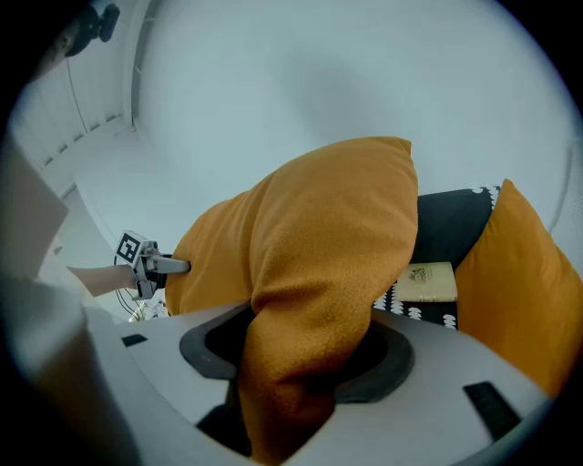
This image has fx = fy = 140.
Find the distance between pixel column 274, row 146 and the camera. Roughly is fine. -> 23 inches
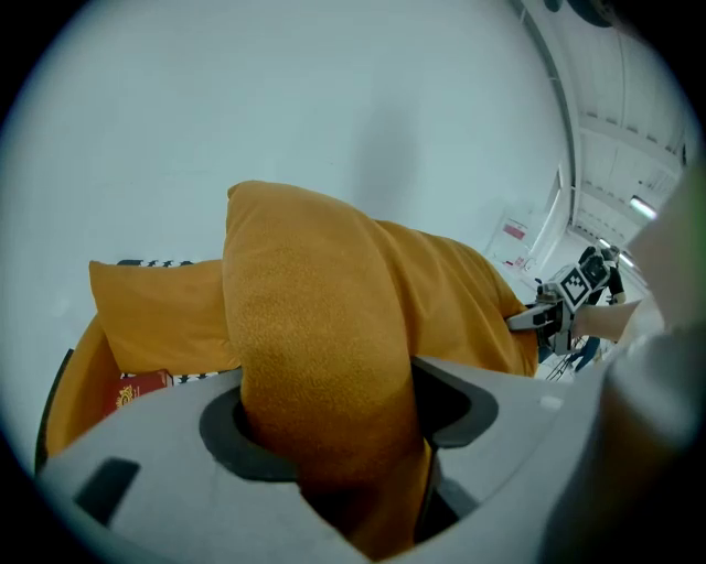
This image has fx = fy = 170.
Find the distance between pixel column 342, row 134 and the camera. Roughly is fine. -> 17 inches
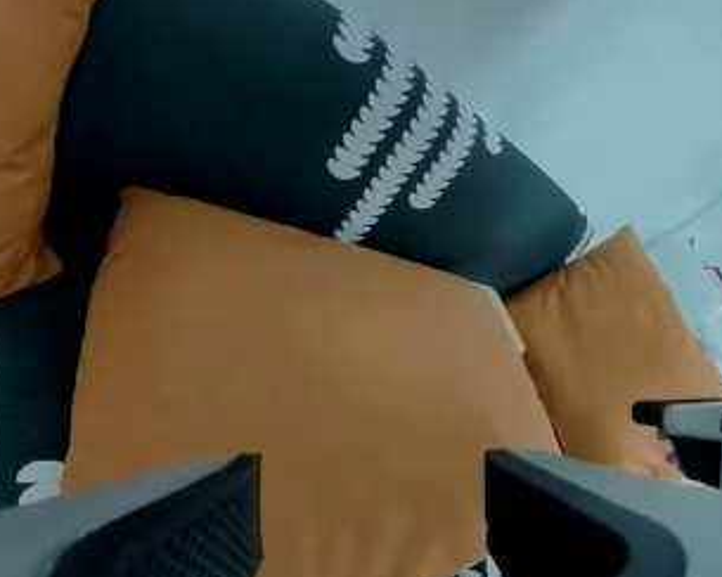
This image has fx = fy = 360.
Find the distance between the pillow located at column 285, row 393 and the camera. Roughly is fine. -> 11 inches
